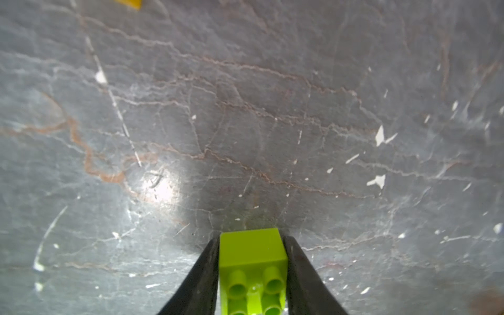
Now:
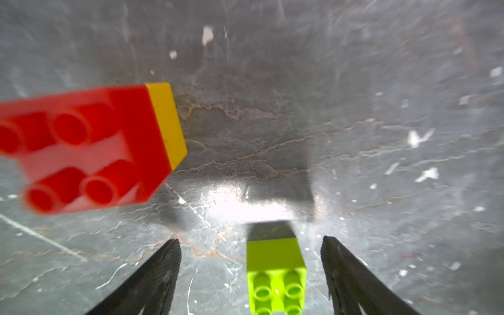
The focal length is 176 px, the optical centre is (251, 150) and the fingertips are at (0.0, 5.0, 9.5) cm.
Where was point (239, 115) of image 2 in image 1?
[228, 3]
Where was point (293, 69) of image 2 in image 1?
out of view
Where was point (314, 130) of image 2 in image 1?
[300, 72]
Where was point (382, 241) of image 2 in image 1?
[315, 239]
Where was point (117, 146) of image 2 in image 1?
out of view
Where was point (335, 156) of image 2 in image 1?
[308, 115]
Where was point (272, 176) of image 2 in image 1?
[235, 104]
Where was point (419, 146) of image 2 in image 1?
[381, 146]
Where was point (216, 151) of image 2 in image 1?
[180, 31]
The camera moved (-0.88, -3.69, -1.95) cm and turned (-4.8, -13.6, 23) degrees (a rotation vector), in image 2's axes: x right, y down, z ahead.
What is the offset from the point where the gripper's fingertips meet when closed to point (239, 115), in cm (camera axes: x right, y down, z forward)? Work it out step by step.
Same point in image 1: (228, 3)
Lens distortion: small
Corrected for the turn = (228, 3) rotated by (4.8, 13.6, -23) degrees = (208, -3)
Parallax in y = -3 - 115 = -118 px
Pixels from centre = -3 - 150 = -153 px
Depth = (focal length * move down - pixels from centre * move ahead) / parallax = (176 * (-3.69) - (-153) * (-1.95)) / (-118) = (-649.44 - 298.35) / (-118) = -947.79 / (-118) = 8.0 cm
Right of the camera = (x - centre x) * depth / focal length = (239 - 251) * 8.0 / 176 = -0.5 cm
Down from the camera = (y - centre y) * depth / focal length = (115 - 150) * 8.0 / 176 = -1.6 cm
From the fingertips = (right, down, depth) - fingertips = (-0.5, -1.6, 8.0) - (0.0, 5.0, 9.5) = (-0.5, -6.6, -1.5) cm
Between the fingers? no
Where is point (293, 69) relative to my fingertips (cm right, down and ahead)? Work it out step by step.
Same point in image 1: out of view, so can't triangulate
Estimated depth ≈ 7.8 cm
Right of the camera ≈ 1.9 cm
Down from the camera ≈ -3.3 cm
From the fingertips = (right, down, depth) - fingertips = (1.9, -3.3, 7.8) - (0.0, 5.0, 9.5) = (1.9, -8.3, -1.7) cm
Between the fingers? no
